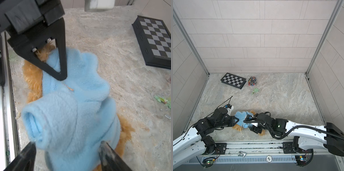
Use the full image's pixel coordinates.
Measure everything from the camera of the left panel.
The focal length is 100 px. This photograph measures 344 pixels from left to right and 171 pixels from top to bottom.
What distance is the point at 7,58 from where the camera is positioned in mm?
264

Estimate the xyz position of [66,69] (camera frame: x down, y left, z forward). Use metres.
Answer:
(-0.023, 0.031, 0.149)

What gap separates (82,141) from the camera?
0.10 meters

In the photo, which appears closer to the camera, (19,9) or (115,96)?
(19,9)

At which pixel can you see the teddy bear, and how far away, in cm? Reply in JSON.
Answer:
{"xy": [32, 77], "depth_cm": 13.3}

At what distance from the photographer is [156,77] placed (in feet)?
1.36

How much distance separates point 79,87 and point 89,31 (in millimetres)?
376

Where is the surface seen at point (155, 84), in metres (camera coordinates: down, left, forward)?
(0.001, -0.234, 0.394)

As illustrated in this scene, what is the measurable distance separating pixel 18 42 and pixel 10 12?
0.114 feet

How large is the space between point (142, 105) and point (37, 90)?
31.7 cm

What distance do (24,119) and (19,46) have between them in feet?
0.26

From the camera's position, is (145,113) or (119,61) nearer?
(145,113)

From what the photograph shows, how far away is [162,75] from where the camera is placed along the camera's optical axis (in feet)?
1.41

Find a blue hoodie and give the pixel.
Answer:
(74,103)

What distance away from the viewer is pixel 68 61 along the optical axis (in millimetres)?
151

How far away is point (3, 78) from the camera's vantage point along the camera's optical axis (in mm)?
224

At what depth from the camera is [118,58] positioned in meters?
0.41

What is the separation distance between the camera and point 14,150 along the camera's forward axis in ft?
0.56
